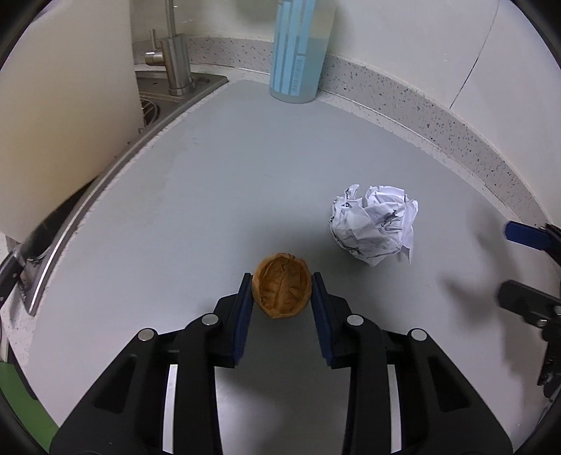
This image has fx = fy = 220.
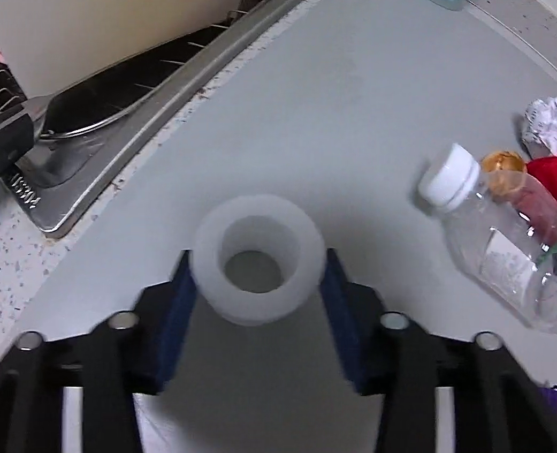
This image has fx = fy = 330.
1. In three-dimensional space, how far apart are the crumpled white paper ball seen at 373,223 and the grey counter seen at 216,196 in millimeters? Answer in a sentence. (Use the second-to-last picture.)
A string stretched from the crumpled white paper ball seen at 373,223 to the grey counter seen at 216,196 would measure 119 mm.
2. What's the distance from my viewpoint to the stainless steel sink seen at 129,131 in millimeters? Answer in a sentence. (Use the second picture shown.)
From where the picture was taken, the stainless steel sink seen at 129,131 is about 156 mm away.
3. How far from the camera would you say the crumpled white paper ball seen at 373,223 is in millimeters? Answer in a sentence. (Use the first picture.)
Looking through the camera, the crumpled white paper ball seen at 373,223 is about 118 mm away.
